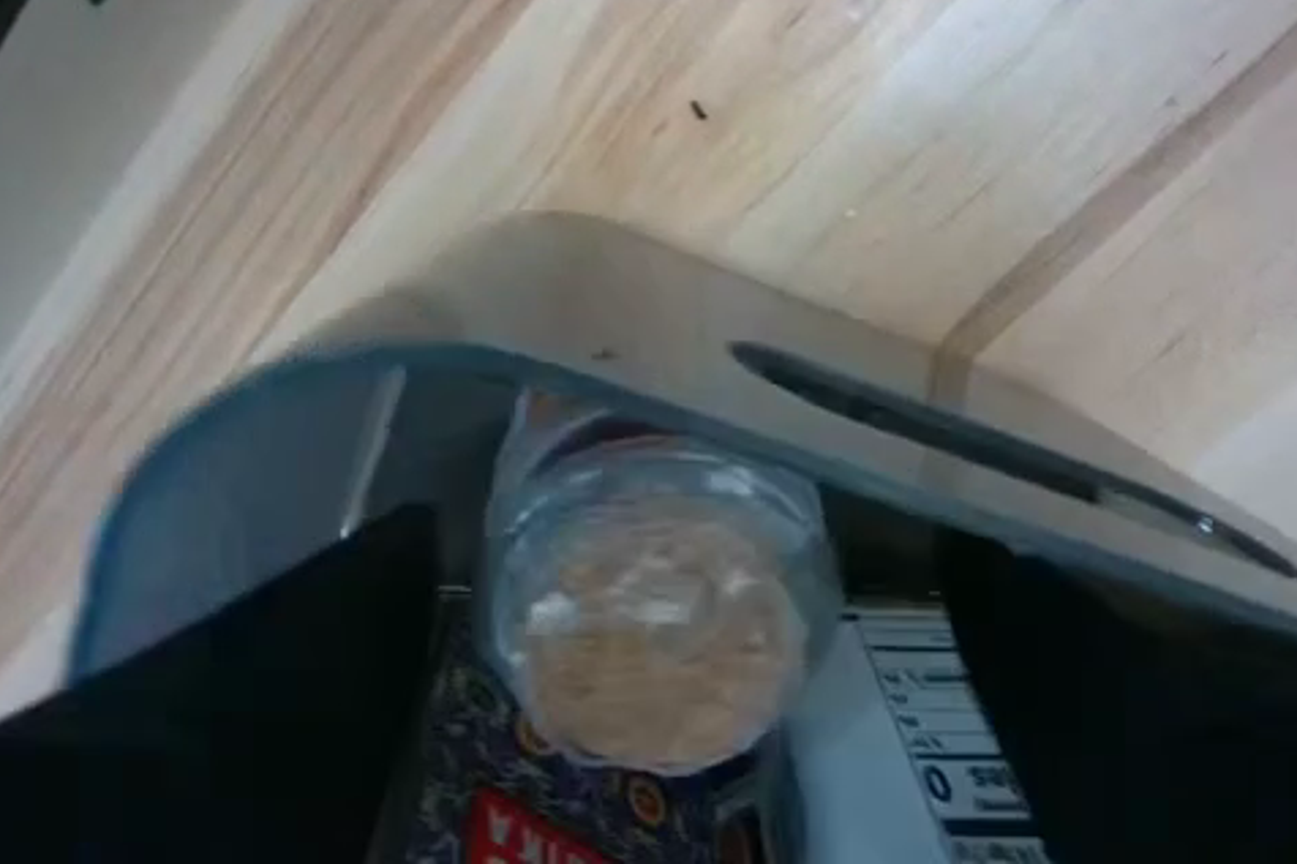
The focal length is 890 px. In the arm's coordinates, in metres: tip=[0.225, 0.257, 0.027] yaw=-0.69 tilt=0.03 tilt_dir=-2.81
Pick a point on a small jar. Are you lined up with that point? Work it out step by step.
Small jar: pixel (652, 598)
Going straight down, the gripper lands at: (691, 535)
Gap right in the image ~ -0.006 m
Gap up in the image ~ 0.011 m, ignoring height (the point only appears below the landing spot because of the viewpoint)
Image right, in the arm's axes = (cos(yaw), sin(yaw)) = (cos(-0.69), sin(-0.69)) = (0.771, -0.637)
Image up, in the arm's axes = (-sin(yaw), cos(yaw)) = (0.637, 0.771)
Move = gap right * image right + gap up * image up = -0.006 * (0.771, -0.637) + 0.011 * (0.637, 0.771) = (0.002, 0.012) m
Goal = tip + move = (0.225, 0.257) + (0.002, 0.012) = (0.227, 0.269) m
Distance to move = sqrt(0.002**2 + 0.012**2) = 0.012 m
Lined up (within 0.02 m)? 0.012 < 0.02, so yes
